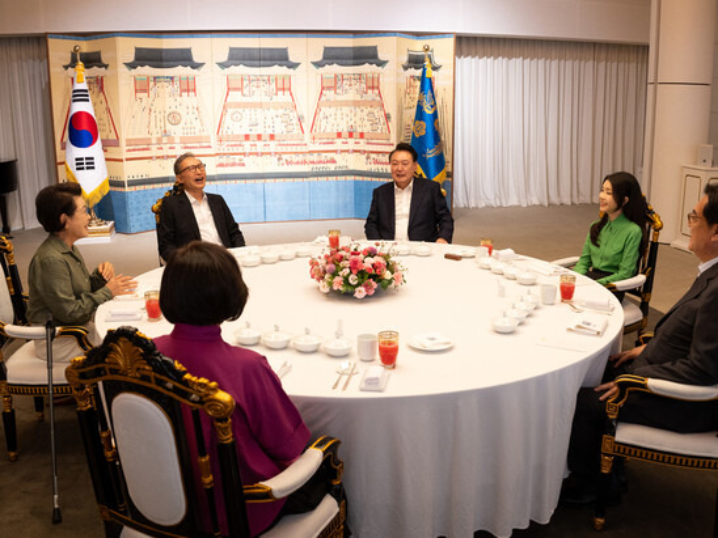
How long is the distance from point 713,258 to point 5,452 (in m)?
3.32

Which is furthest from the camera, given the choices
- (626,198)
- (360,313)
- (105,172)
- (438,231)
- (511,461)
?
(105,172)

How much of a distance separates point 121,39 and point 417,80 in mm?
3502

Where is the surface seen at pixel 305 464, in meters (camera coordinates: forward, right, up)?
(2.09, -0.15, -0.56)

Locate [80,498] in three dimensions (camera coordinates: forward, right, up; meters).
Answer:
(3.15, -1.19, -0.98)

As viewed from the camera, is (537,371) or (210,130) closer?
(537,371)

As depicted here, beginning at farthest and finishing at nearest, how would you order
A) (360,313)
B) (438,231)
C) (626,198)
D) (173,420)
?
(438,231) → (626,198) → (360,313) → (173,420)

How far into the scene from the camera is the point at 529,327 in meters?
2.98

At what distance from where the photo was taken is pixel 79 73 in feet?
26.9

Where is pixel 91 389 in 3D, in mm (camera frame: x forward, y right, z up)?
(2002, -729, -328)

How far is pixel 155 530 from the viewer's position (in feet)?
6.62

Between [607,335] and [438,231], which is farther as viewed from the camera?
[438,231]

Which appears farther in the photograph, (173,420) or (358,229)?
(358,229)

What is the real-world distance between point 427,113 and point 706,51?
10.3 feet

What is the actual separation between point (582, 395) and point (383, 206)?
2.71 metres

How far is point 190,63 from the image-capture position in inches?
340

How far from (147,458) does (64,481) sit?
1656 millimetres

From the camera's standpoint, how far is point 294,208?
30.5 ft

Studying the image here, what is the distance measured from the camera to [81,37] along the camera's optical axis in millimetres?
8569

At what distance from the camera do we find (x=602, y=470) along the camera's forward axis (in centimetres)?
272

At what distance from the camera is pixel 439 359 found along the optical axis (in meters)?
2.64

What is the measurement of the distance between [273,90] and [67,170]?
100 inches

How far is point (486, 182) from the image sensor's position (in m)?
11.0
